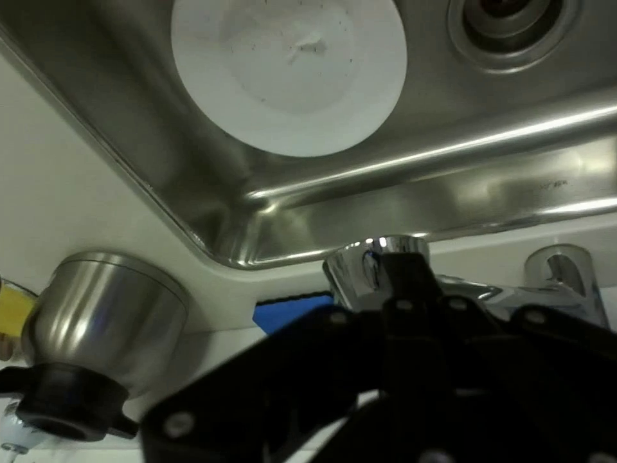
### What's the depth to the spot at 229,249, in centimeters?
55.8cm

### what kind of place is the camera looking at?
A kitchen sink and countertop

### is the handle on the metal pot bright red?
No, the handle on the metal pot is black.

### What's the distance to the white plate at 292,64 from the camera position, in centimeters?
48.0cm

### camera to the steel sink at 123,159 distance pls
(in centimeters)
45.8cm

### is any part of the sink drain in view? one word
Yes

